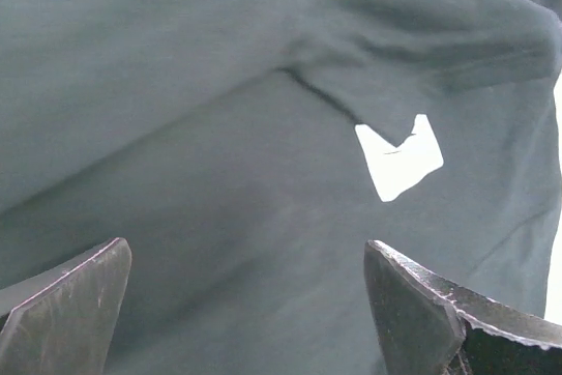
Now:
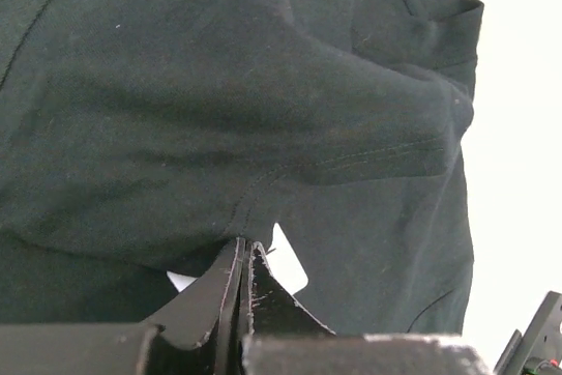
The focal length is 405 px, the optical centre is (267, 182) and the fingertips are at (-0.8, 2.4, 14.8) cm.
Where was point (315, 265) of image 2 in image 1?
[446, 154]
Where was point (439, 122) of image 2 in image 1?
[551, 33]
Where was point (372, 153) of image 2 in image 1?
[500, 59]
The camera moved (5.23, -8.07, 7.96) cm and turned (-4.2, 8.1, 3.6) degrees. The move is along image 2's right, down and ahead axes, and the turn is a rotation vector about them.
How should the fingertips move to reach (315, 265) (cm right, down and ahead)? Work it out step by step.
Same point in image 1: (446, 154)
Lens distortion: small
Without the rotation = (446, 154) rotated by (4.2, -8.1, -3.6) degrees = (379, 117)
Shift in y = 117 − 265 = -148 px
Pixels from centre = 117 − 182 = -65 px
Depth = (focal length × move down − pixels from centre × move ahead) / shift = (405 × (-8.07) − (-65) × 7.96) / (-148) = (-3268.35 − (-517.4)) / (-148) = -2750.95 / (-148) = 18.6 cm
Right of the camera = (x − centre x) × depth / focal length = (315 − 267) × 18.6 / 405 = 2.2 cm
Down from the camera = (y − centre y) × depth / focal length = (265 − 182) × 18.6 / 405 = 3.8 cm
Offset = (right, down, depth) − fingertips = (2.2, 3.8, 18.6) − (-0.8, 2.4, 14.8) = (3.0, 1.4, 3.8) cm
Between the fingers? no
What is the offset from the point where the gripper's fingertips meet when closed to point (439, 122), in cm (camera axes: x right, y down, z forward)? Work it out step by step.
Same point in image 1: (551, 33)
Lens distortion: small
Without the rotation = (551, 33) rotated by (4.2, -8.1, -3.6) degrees = (470, -3)
Shift in y = -3 − 122 = -125 px
Pixels from centre = -3 − 182 = -185 px
Depth = (focal length × move down − pixels from centre × move ahead) / shift = (405 × (-8.07) − (-185) × 7.96) / (-125) = (-3268.35 − (-1472.6)) / (-125) = -1795.75 / (-125) = 14.4 cm
Right of the camera = (x − centre x) × depth / focal length = (439 − 267) × 14.4 / 405 = 6.1 cm
Down from the camera = (y − centre y) × depth / focal length = (122 − 182) × 14.4 / 405 = -2.1 cm
Offset = (right, down, depth) − fingertips = (6.1, -2.1, 14.4) − (-0.8, 2.4, 14.8) = (6.9, -4.5, -0.4) cm
Between the fingers? no
